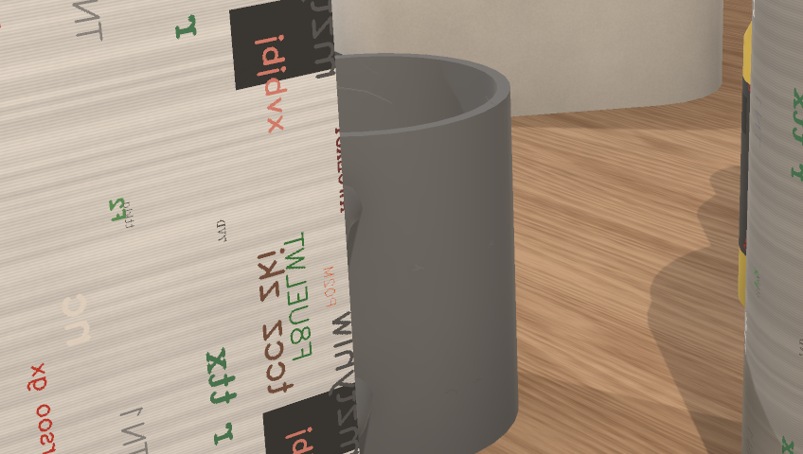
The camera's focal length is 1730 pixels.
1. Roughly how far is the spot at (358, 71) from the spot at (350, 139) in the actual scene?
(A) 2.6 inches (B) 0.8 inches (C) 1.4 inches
(A)
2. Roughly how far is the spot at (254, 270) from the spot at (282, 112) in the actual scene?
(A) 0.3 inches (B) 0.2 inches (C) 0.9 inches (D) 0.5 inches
(C)
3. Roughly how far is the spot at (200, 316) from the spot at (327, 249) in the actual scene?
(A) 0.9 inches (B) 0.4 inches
(A)
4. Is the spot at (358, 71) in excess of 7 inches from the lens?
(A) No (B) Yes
(B)
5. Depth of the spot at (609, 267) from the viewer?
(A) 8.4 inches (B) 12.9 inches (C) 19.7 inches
(C)
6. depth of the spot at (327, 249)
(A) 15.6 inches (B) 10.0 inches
(B)
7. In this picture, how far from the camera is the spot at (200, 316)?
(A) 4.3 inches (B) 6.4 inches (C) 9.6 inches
(C)
